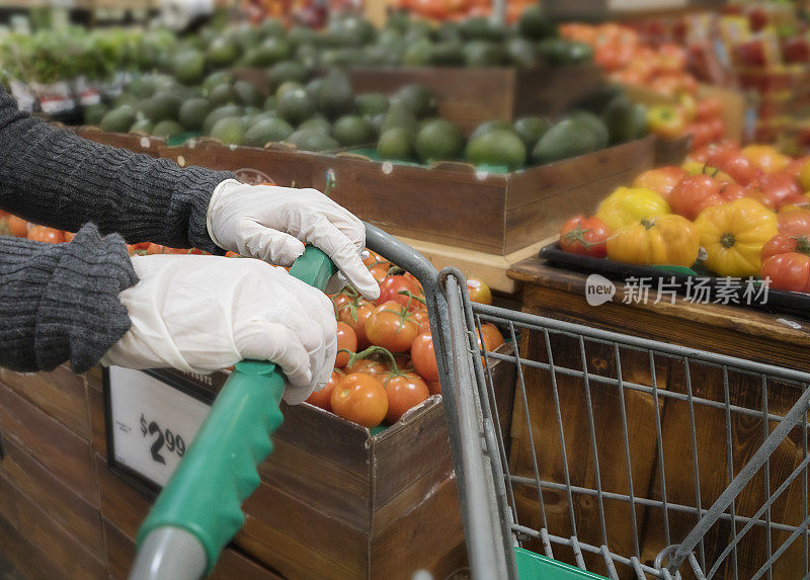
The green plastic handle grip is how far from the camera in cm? The depth is 66.6 cm.
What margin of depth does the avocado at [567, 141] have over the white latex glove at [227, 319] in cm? The gap is 62.7 cm.
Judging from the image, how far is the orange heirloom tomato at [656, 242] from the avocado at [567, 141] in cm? Roughly 29.5 cm.
